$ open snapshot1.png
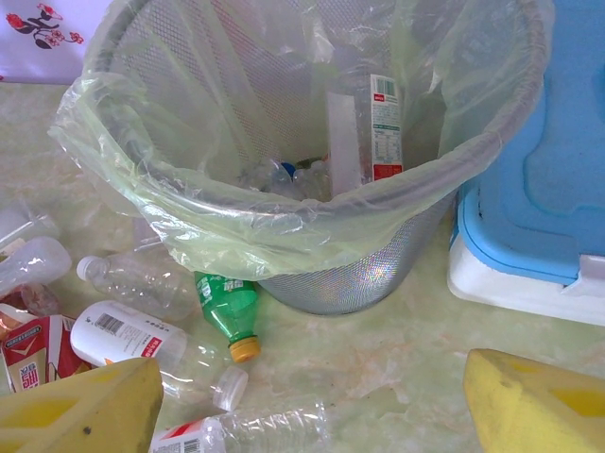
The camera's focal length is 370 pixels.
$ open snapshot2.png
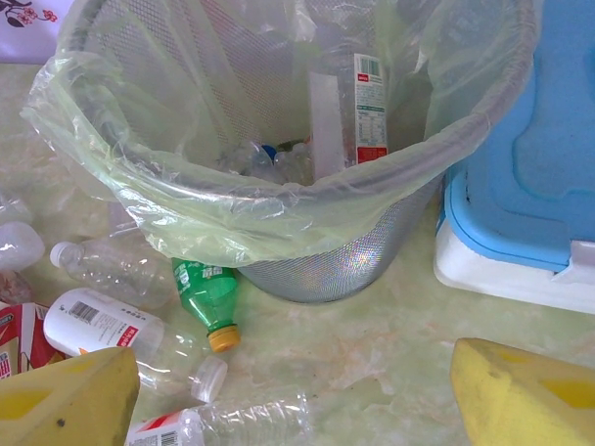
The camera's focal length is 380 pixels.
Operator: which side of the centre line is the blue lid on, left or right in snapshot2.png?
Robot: right
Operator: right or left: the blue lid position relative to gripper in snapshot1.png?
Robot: right
